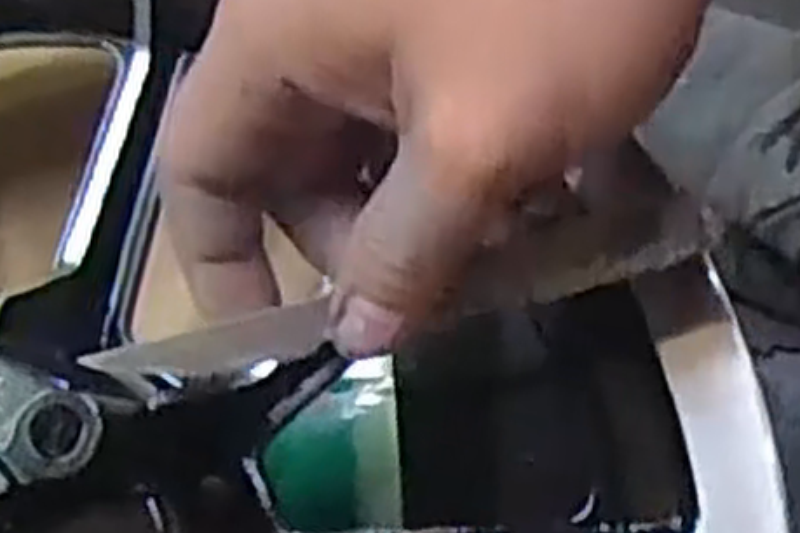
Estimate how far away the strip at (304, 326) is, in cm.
28.5
